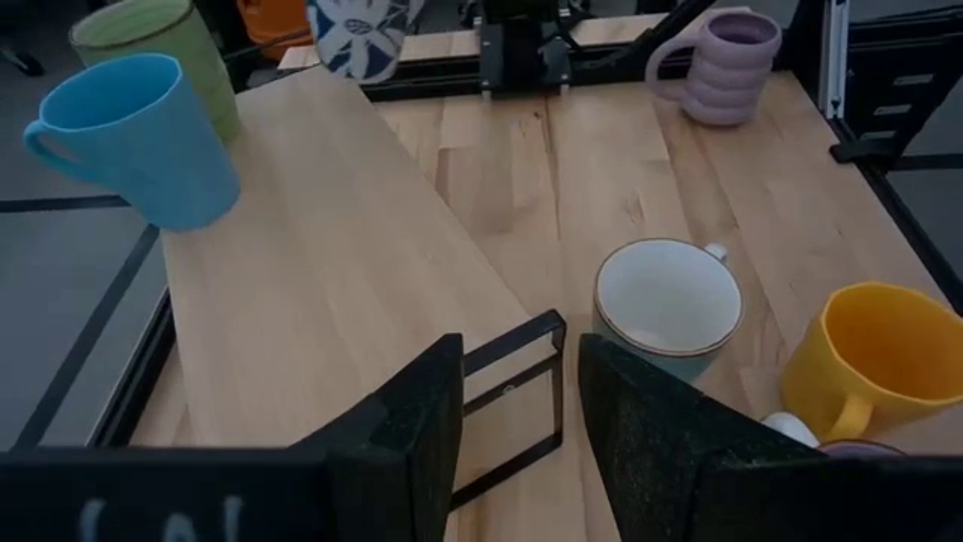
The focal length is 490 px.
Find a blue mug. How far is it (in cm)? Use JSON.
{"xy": [125, 121], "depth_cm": 28.3}
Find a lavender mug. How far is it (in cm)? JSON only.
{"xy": [738, 42], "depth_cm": 55.4}
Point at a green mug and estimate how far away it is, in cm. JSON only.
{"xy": [139, 24], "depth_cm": 35.9}
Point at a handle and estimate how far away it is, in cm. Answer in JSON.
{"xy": [680, 42], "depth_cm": 55.1}
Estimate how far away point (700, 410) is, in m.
0.07
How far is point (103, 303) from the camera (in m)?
1.58
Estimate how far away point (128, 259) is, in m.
1.70
